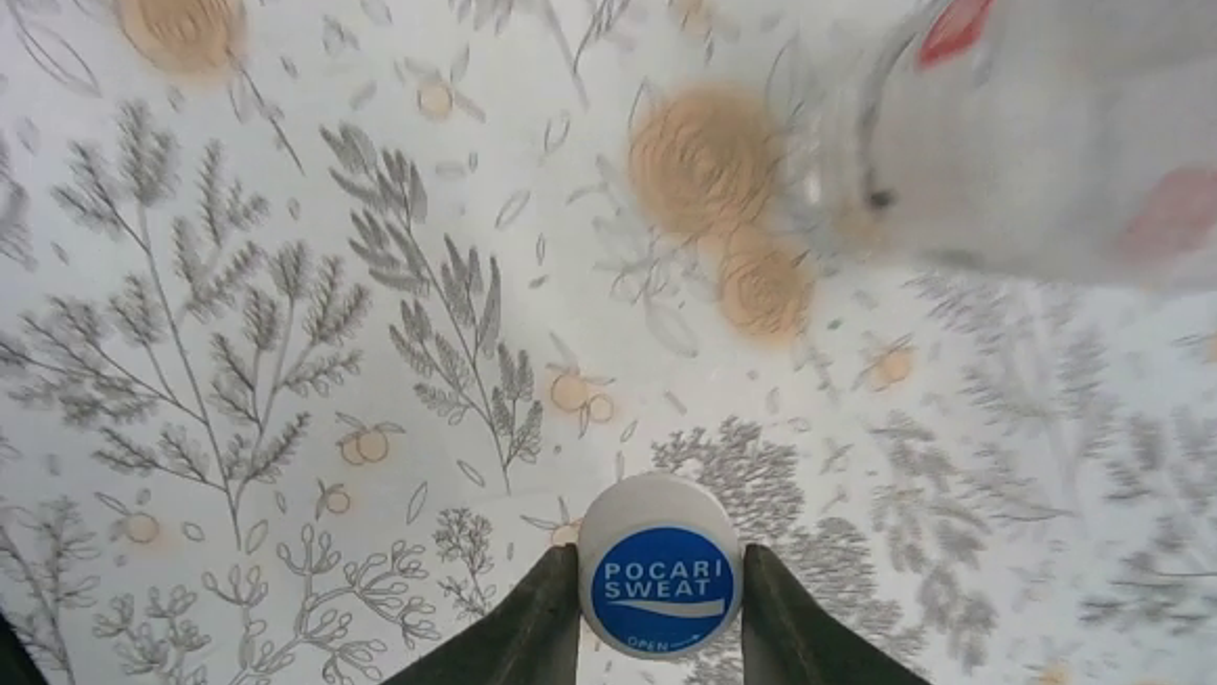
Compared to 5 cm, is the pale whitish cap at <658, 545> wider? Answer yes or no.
no

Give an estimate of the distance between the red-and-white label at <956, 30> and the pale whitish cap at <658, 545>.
around 11.2 cm

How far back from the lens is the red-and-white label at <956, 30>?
around 15.4 cm

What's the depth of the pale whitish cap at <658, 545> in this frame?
around 13.6 cm

